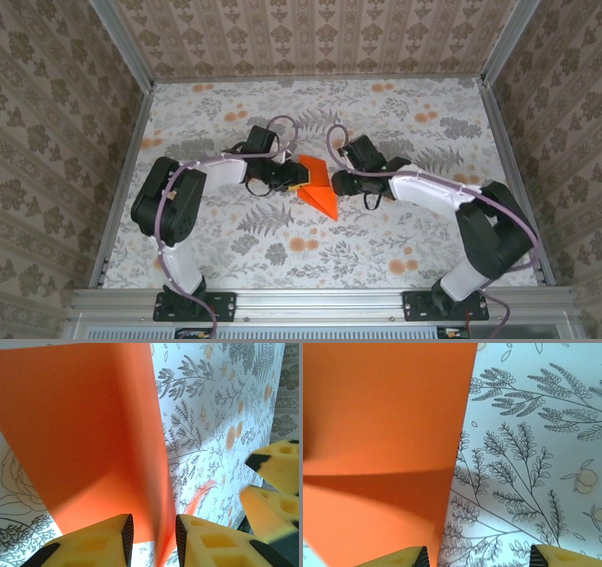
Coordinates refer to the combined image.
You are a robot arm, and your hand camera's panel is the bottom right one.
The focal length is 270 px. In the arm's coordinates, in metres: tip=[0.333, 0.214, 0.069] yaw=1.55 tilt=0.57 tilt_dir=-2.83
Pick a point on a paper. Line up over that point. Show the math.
Paper: pixel (366, 396)
Going straight down, the gripper lands at: (499, 529)
Error right in the image ≈ -0.064 m
Error up in the image ≈ 0.072 m
Image right, in the arm's axes = (cos(yaw), sin(yaw)) = (cos(1.55), sin(1.55)) = (0.021, 1.000)
Image up, in the arm's axes = (-sin(yaw), cos(yaw)) = (-1.000, 0.021)
Move = error right · image right + error up · image up = -0.064 · (0.021, 1.000) + 0.072 · (-1.000, 0.021) = (-0.073, -0.062) m
New position = tip + move = (0.333, 0.214) + (-0.073, -0.062) = (0.260, 0.152) m
Distance to move = √((-0.073)² + (-0.062)²) = 0.096 m
Lined up before moving (within 0.02 m)? 0.096 ≥ 0.02, so no
